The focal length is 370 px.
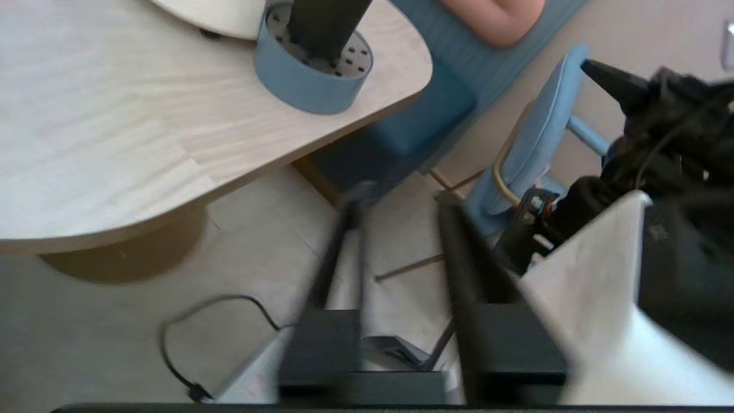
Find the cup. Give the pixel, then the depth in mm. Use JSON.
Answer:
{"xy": [324, 23], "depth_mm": 358}

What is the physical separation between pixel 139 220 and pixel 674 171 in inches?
21.12

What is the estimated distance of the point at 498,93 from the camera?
140.7 centimetres

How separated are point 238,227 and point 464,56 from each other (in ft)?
3.331

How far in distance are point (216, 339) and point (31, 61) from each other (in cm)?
79.4

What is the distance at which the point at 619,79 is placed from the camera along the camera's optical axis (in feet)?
1.409

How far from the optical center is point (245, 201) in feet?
3.925

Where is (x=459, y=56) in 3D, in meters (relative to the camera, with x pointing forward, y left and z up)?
(1.416, -0.347, 0.578)

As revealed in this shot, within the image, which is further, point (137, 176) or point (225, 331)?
point (225, 331)

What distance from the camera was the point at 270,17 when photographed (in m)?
0.385

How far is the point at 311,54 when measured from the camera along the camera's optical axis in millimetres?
386

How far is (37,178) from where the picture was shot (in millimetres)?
259

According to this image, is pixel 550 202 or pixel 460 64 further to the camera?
pixel 460 64

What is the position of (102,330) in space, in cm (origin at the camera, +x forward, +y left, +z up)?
(86.3, 61.5, -28.0)

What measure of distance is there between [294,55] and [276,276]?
0.838 m

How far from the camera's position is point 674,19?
1.048 metres

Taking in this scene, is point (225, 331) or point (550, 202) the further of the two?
point (225, 331)

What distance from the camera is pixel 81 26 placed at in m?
0.346
